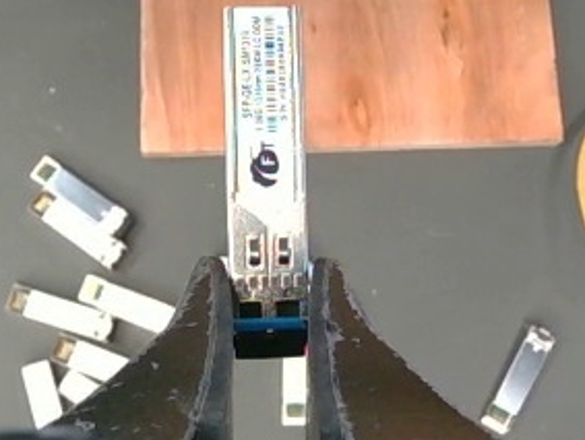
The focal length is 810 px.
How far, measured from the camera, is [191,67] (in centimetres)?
42.3

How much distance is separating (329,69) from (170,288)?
0.462ft

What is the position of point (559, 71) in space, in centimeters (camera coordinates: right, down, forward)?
(14.6, -8.2, 43.8)

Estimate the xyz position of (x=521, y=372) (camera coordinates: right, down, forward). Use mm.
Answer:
(117, 77, 416)

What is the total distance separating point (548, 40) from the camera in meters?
0.431

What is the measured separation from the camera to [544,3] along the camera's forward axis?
1.424 ft

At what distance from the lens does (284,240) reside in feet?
0.447

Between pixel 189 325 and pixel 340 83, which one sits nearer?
pixel 189 325

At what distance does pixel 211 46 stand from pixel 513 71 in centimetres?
16.2

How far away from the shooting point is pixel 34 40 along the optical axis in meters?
0.431

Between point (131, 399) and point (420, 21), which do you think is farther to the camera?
point (420, 21)

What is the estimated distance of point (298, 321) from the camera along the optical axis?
11.3 centimetres

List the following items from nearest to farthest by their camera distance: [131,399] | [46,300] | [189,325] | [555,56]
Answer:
1. [131,399]
2. [189,325]
3. [46,300]
4. [555,56]

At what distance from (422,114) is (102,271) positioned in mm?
185

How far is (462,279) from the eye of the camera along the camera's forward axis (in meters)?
0.425

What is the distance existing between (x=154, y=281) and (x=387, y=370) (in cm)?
33.2

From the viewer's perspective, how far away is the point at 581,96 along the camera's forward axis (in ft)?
1.435

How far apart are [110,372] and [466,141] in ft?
0.708

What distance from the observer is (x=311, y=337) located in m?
0.107

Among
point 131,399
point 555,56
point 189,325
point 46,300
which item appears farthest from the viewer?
point 555,56

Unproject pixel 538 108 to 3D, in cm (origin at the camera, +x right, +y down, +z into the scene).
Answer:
(13.1, -6.0, 42.7)
